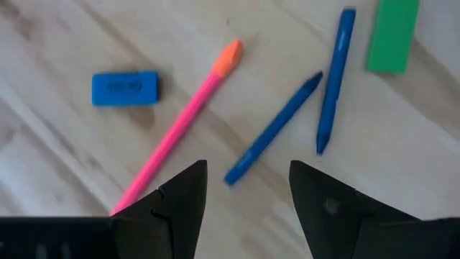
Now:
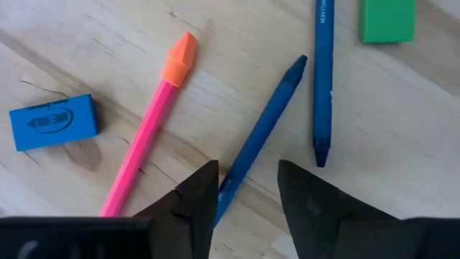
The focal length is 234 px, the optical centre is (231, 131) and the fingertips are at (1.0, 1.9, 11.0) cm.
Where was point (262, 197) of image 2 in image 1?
[272, 172]
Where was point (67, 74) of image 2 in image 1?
[139, 52]
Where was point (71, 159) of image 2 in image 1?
[131, 117]
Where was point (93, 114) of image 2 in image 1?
[156, 87]
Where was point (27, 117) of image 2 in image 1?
[106, 82]
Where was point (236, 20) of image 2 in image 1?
[275, 38]
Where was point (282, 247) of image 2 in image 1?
[281, 212]
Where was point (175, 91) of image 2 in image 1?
[220, 81]
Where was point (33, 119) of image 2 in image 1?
[111, 83]
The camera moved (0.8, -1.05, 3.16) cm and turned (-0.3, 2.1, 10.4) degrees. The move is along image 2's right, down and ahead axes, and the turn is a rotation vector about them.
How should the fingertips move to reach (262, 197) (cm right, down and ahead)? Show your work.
Same point in image 1: (272, 172)
Lens distortion: small
With the camera's turn undone = (272, 172) rotated by (0.3, -2.1, -10.4) degrees = (270, 163)
Parallax in y = 163 - 197 = -34 px
Pixels from centre = 163 - 131 = 32 px
Depth = (focal length × move down - pixels from centre × move ahead) / parallax = (234 × (-1.05) - 32 × 3.16) / (-34) = (-245.7 - 101.12) / (-34) = -346.82 / (-34) = 10.2 cm
Right of the camera = (x - centre x) × depth / focal length = (262 - 231) × 10.2 / 234 = 1.4 cm
Down from the camera = (y - centre y) × depth / focal length = (197 - 131) × 10.2 / 234 = 2.9 cm
Offset = (right, down, depth) - fingertips = (1.4, 2.9, 10.2) - (1.0, 1.9, 11.0) = (0.4, 1.0, -0.8) cm
If I closed now, would that point be between the fingertips? yes
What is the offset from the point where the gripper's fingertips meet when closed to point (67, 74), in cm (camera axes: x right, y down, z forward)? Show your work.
Same point in image 1: (139, 52)
Lens distortion: small
With the camera's turn undone = (139, 52) rotated by (0.3, -2.1, -10.4) degrees = (116, 68)
Parallax in x = 116 - 67 = 49 px
Pixels from centre = 116 - 231 = -115 px
Depth = (focal length × move right - pixels from centre × move ahead) / parallax = (234 × 0.8 - (-115) × 3.16) / 49 = (187.2 - (-363.4)) / 49 = 550.6 / 49 = 11.2 cm
Right of the camera ≈ -8.0 cm
Down from the camera ≈ -2.8 cm
Offset = (right, down, depth) - fingertips = (-8.0, -2.8, 11.2) - (1.0, 1.9, 11.0) = (-9.0, -4.7, 0.2) cm
If I closed now, would that point be between the fingertips? no
